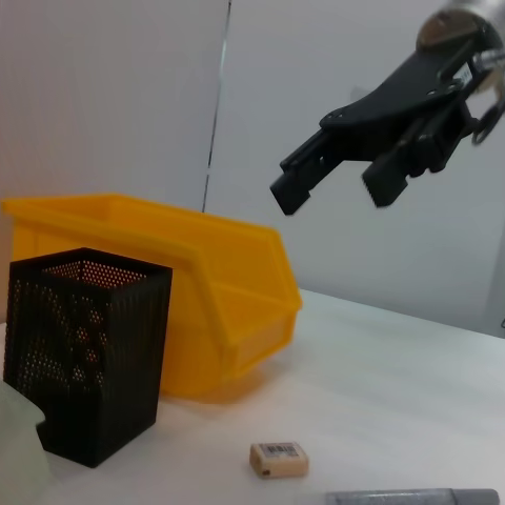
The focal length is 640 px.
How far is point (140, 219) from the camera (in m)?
0.618
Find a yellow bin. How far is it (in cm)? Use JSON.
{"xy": [235, 299], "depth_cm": 58.0}
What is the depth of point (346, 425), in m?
0.488
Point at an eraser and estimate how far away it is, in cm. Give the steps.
Location: (271, 460)
Edge pixels: (250, 460), (308, 460)
Apparent size = 308 − 250 = 58 px
True size ≈ 3.6 cm
Distance from the camera = focal length × true size ÷ apparent size = 640 × 3.6 ÷ 58 = 39.7 cm
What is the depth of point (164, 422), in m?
0.451
